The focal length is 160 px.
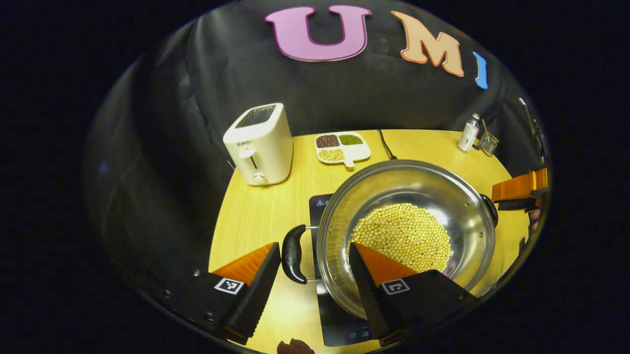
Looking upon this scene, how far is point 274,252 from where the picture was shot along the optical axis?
0.123m

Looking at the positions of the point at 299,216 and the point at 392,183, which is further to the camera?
the point at 299,216

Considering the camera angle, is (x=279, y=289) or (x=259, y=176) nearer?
(x=279, y=289)

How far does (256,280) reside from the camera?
77mm

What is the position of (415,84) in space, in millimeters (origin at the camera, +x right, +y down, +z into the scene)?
(334, -365, 355)

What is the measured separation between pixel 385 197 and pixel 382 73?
42.6 cm

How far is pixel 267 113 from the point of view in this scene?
1.265 ft

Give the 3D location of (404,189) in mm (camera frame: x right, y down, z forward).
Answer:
(141, 18, 224)

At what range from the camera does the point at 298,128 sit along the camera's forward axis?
515 mm

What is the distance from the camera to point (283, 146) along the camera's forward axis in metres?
0.348

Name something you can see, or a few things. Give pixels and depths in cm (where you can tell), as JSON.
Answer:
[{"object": "black induction cooktop", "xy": [339, 324]}, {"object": "pot", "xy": [408, 231], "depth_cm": 19.5}, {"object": "white toaster", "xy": [259, 143], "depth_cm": 28.0}]

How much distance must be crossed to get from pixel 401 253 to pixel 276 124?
340 mm

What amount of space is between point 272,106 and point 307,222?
36.9 centimetres

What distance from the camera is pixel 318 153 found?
0.433 m

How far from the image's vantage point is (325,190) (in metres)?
0.353

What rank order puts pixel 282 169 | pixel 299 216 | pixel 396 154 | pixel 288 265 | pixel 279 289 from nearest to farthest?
1. pixel 288 265
2. pixel 279 289
3. pixel 299 216
4. pixel 282 169
5. pixel 396 154

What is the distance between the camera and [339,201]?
0.179 m

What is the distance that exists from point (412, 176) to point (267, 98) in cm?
46.6
